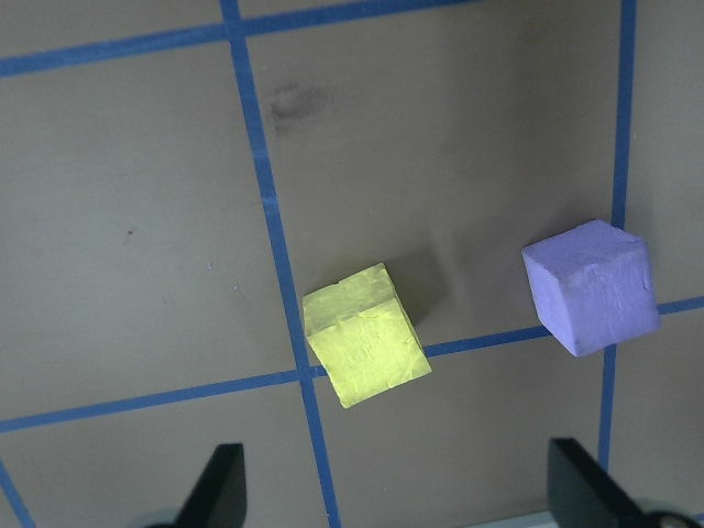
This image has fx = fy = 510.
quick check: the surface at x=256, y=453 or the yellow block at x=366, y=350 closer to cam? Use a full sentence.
Between the surface at x=256, y=453 and the yellow block at x=366, y=350, the one that comes first in depth is the yellow block at x=366, y=350.
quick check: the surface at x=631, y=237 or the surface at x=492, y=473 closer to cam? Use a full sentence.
Between the surface at x=631, y=237 and the surface at x=492, y=473, the one that comes first in depth is the surface at x=631, y=237.
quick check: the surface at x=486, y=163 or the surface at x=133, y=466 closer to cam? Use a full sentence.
Between the surface at x=486, y=163 and the surface at x=133, y=466, the one that comes first in depth is the surface at x=486, y=163.
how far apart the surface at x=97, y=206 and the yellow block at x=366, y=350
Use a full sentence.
Taking depth into account, the surface at x=97, y=206 and the yellow block at x=366, y=350 are 19.3 cm apart.
